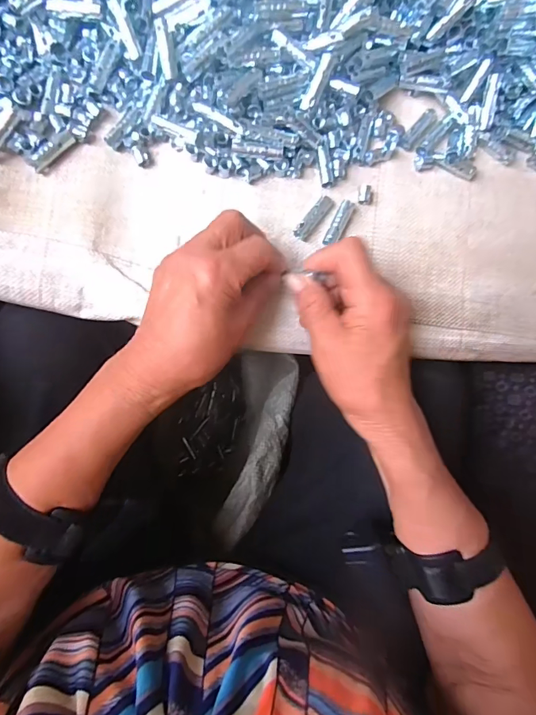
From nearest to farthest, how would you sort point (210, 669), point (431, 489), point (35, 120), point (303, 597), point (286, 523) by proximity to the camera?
point (210, 669)
point (431, 489)
point (35, 120)
point (303, 597)
point (286, 523)

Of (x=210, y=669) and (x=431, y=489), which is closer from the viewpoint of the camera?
(x=210, y=669)

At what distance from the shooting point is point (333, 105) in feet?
1.104

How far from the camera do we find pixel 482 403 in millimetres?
414

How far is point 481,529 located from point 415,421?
3.62 inches

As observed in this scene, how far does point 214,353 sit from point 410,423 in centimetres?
13.6

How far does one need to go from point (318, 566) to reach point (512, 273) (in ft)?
0.987

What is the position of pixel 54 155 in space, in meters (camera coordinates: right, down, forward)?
(-0.159, -0.151, 0.316)

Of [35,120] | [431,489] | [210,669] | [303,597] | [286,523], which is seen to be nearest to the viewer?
[210,669]

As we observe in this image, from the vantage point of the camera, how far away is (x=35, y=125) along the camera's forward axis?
31.2 centimetres

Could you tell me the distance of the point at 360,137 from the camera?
13.45 inches

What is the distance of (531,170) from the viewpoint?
0.370 metres

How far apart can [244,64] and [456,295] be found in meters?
0.244

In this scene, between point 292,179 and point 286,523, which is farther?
point 286,523

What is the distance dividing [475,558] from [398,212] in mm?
266

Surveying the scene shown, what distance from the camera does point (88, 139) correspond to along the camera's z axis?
0.322 meters

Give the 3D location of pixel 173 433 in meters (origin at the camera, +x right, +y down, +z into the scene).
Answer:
(-0.143, 0.115, 0.642)

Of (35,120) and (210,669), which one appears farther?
(35,120)

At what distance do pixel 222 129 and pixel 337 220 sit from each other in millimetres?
111

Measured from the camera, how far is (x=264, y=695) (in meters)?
0.234

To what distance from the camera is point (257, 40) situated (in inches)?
12.42

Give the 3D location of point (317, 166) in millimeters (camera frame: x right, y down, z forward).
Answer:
(39, -153, 338)

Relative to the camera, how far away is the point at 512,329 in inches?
13.83
